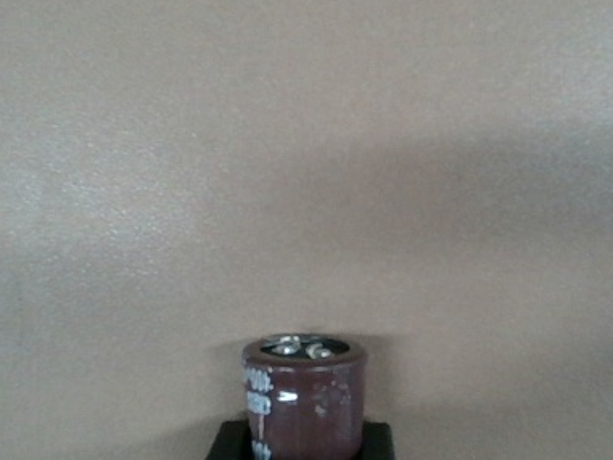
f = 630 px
The z-distance from the camera to the dark brown electrolytic capacitor @ x=303, y=407 is 0.134 m.
The spot at x=44, y=380 sits 0.167 m from the camera.
The spot at x=354, y=0 lies at roughly 0.157 m from the camera.
The camera sees the spot at x=393, y=308 at a depth of 0.160 m.
Measured from the camera, the spot at x=73, y=261 is 0.165 m away.
The spot at x=201, y=193 lies at roughly 0.162 m from the camera.
